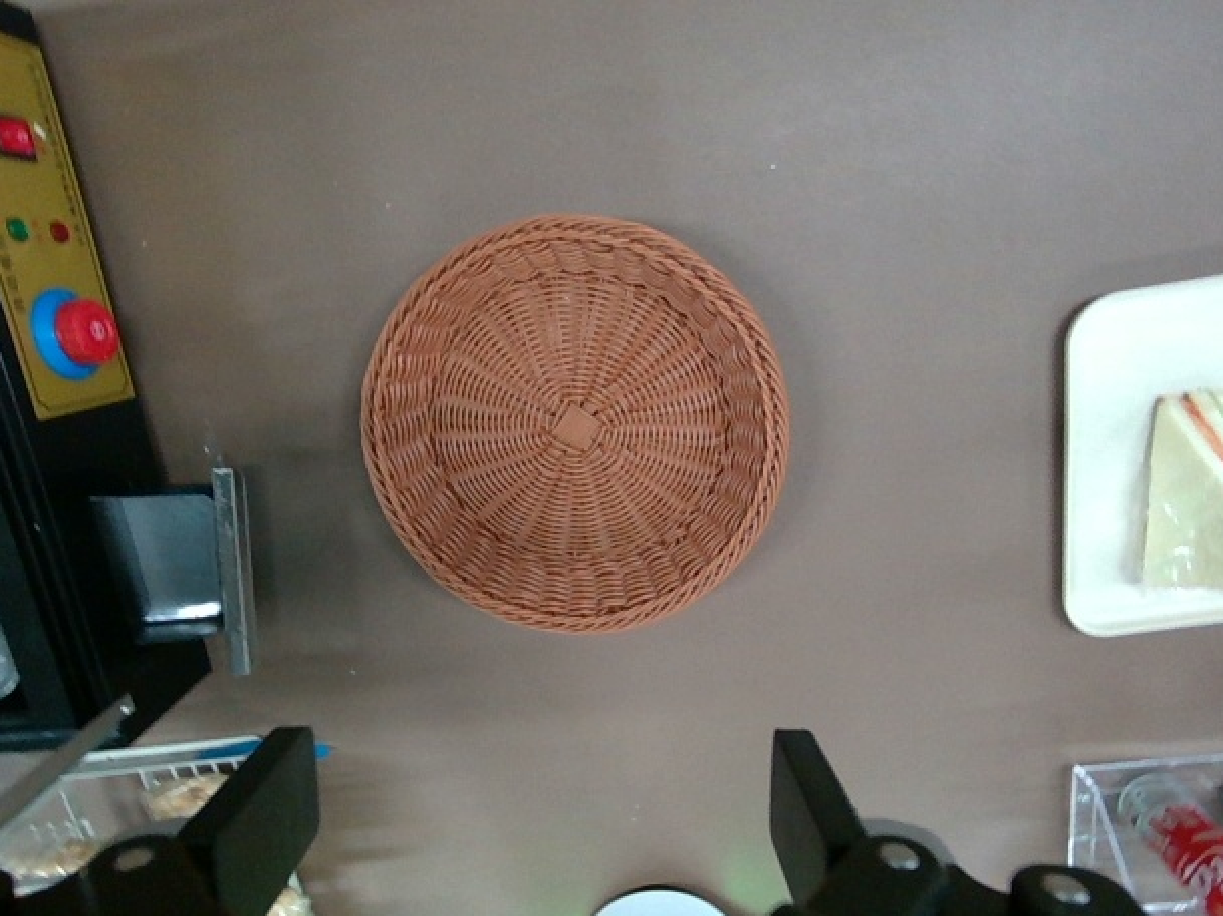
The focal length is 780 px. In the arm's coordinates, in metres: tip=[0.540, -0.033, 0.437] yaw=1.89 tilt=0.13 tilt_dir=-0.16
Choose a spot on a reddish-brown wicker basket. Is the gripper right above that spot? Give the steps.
Reddish-brown wicker basket: pixel (577, 410)
Where the gripper would land: (621, 404)
Offset right in the picture: about -0.032 m
Offset up in the picture: about -0.004 m
Picture right, in the arm's axes = (cos(yaw), sin(yaw)) = (cos(1.89), sin(1.89)) = (-0.314, 0.949)
Picture up, in the arm's axes = (-sin(yaw), cos(yaw)) = (-0.949, -0.314)
Move = offset right * picture right + offset up * picture up = -0.032 * (-0.314, 0.949) + (-0.004) * (-0.949, -0.314) = (0.014, -0.029) m
New position = tip + move = (0.540, -0.033) + (0.014, -0.029) = (0.554, -0.062) m
Length of the move = sqrt(0.014^2 + (-0.029)^2) = 0.032 m
Lined up (within 0.02 m)? 0.032 >= 0.02, so no
